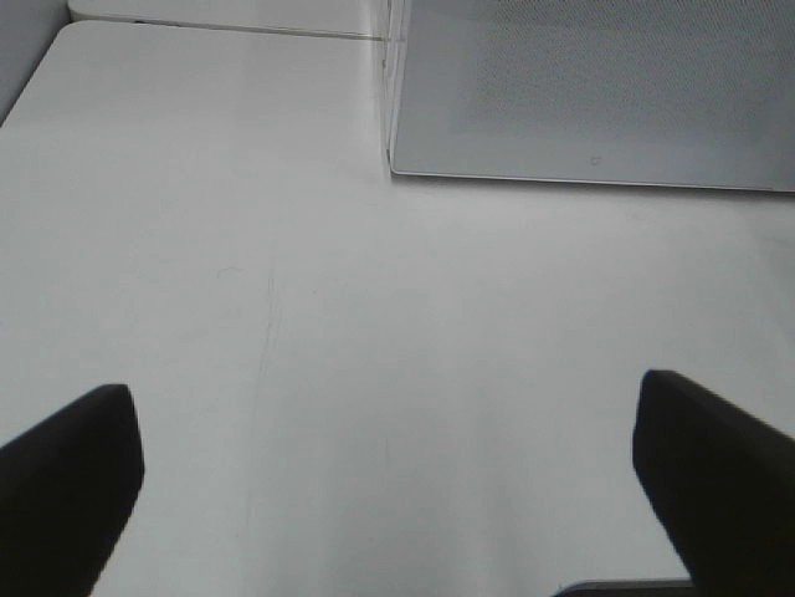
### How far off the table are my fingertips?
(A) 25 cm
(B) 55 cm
A

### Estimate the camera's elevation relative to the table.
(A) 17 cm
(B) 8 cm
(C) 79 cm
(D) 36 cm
D

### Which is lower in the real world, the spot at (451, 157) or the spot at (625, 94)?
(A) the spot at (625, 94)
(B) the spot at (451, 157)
B

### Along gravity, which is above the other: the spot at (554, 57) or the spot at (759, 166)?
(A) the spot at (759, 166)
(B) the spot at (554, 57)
B

